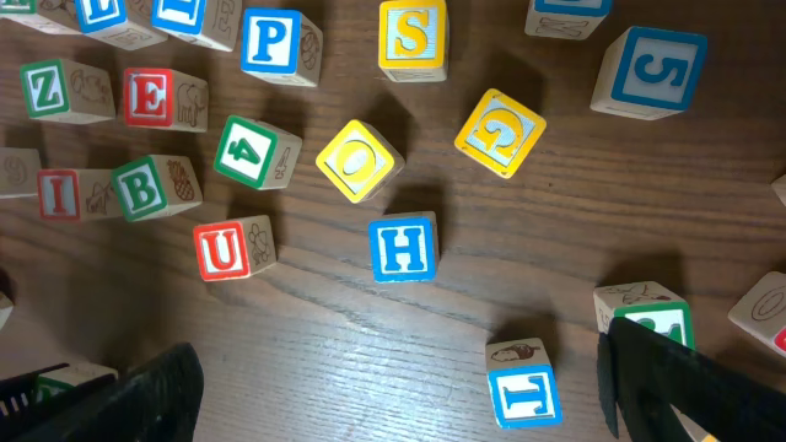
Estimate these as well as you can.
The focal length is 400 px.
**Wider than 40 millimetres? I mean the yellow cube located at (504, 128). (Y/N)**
N.

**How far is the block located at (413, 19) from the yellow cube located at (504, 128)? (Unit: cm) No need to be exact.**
6 centimetres.

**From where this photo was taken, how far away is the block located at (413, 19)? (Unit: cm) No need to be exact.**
18 centimetres.

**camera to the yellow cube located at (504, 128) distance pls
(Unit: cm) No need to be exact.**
18 centimetres.

